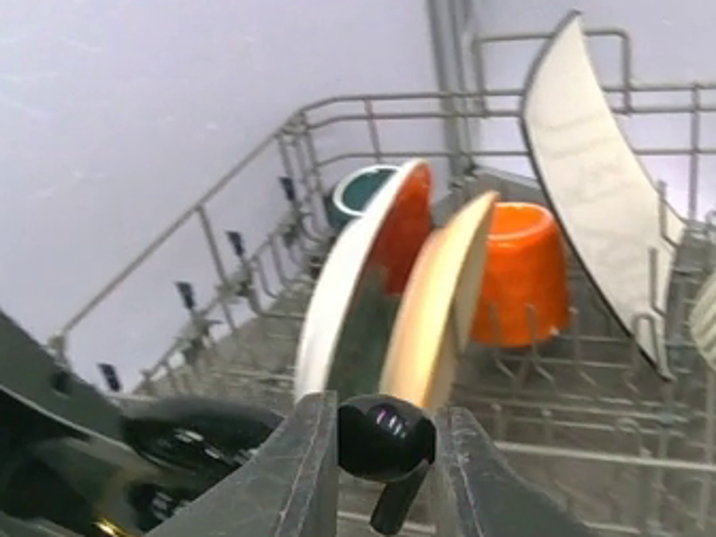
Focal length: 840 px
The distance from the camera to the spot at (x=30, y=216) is 0.71 metres.
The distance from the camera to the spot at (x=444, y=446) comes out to 0.12 metres.
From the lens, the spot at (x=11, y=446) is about 0.24 metres away.
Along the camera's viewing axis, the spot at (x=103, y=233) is 0.75 metres out.
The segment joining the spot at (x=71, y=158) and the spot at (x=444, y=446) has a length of 0.65 metres.
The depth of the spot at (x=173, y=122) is 0.76 metres.
